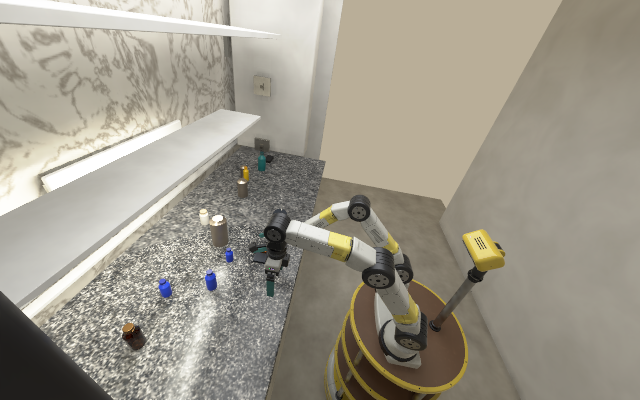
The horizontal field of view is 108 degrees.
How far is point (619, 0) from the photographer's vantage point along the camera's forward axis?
1612 mm

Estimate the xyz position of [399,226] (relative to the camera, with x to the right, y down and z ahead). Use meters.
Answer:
(1.114, 0.371, 3.298)

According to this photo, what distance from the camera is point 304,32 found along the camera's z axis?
196.1 centimetres

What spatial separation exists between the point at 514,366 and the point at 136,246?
284.0cm

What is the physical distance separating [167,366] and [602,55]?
3144 mm

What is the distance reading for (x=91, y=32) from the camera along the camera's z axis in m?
1.03

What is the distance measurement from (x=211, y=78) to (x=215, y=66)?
0.398ft

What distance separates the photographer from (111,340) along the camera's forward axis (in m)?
0.94

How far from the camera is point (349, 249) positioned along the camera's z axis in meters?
0.70

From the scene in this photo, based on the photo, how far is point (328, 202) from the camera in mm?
3533

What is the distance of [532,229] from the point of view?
6.368 feet

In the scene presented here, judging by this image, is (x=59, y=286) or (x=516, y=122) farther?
(x=516, y=122)

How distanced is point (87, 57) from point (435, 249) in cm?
342.8

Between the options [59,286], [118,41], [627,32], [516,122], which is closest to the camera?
[59,286]

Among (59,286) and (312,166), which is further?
(312,166)

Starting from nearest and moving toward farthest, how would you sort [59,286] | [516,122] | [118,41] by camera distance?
[59,286] → [118,41] → [516,122]

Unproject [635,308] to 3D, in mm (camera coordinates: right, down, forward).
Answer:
(1673, 575, 1247)

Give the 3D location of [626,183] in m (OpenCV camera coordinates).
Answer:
(1.804, -0.097, 1.385)

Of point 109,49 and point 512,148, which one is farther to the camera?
point 512,148

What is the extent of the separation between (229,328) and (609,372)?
2.06 meters

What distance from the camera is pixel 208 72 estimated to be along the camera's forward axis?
1945 millimetres

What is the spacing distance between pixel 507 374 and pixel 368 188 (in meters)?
2.77

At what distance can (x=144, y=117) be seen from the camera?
1398mm
